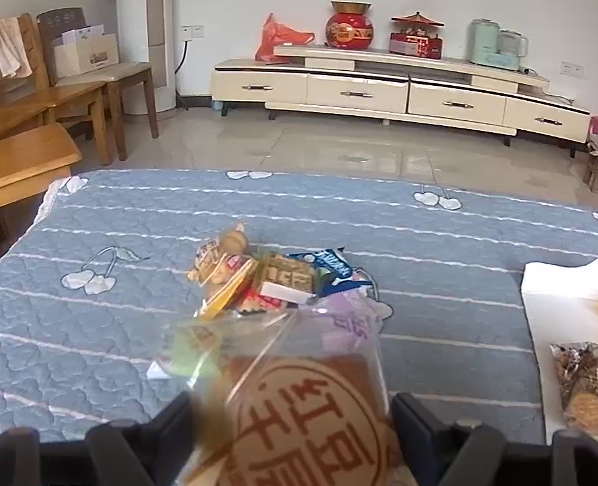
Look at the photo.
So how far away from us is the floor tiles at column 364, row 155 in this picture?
About 214.0 centimeters
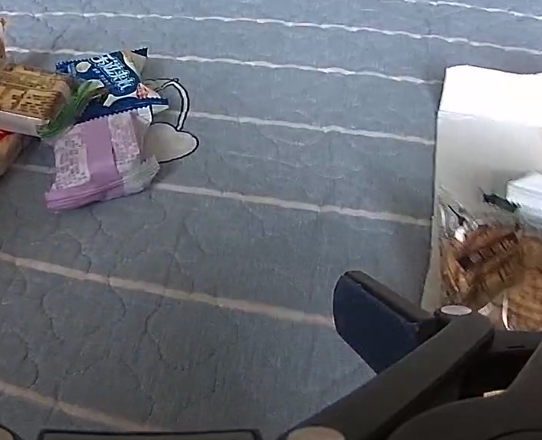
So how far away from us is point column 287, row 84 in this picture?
About 35.3 centimeters
